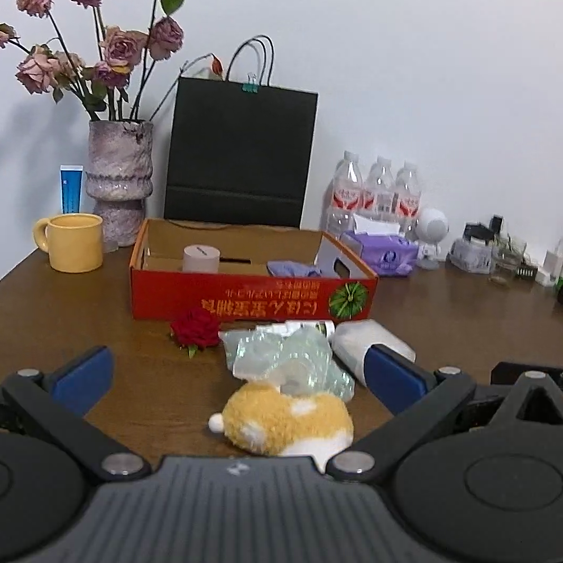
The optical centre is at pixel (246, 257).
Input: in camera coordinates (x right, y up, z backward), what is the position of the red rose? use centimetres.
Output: (-4.9, -8.7, -43.7)
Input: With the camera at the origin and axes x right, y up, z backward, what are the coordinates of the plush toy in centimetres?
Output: (3.4, -12.5, -27.4)
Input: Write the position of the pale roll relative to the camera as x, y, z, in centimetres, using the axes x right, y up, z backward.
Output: (-5.6, -1.1, -58.1)
